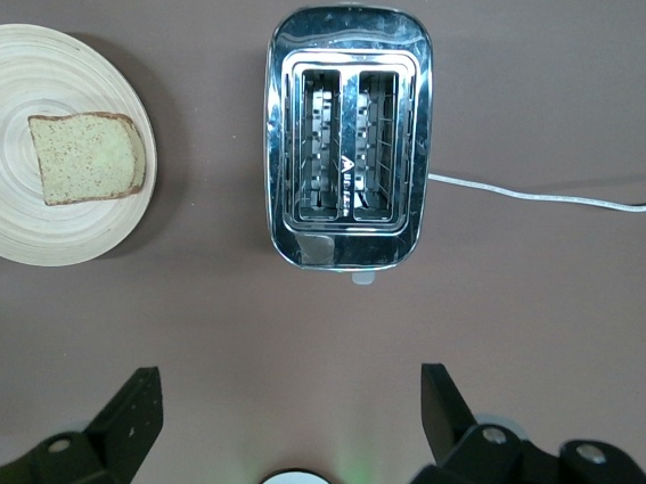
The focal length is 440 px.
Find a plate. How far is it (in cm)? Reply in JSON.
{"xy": [17, 73], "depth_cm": 54.4}
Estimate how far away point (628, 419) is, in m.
0.677
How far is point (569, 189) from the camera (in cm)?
59.7
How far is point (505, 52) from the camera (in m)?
0.559
